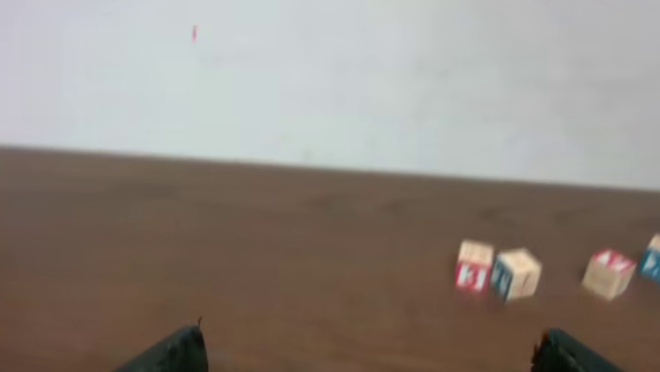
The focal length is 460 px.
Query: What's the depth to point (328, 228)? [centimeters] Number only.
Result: 49.4
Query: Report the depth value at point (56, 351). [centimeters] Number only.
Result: 33.3
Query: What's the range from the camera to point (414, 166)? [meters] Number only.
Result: 0.624
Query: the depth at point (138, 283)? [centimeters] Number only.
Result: 40.1
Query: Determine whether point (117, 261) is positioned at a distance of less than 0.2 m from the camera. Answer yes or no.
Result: no
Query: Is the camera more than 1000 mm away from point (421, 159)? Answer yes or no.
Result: no
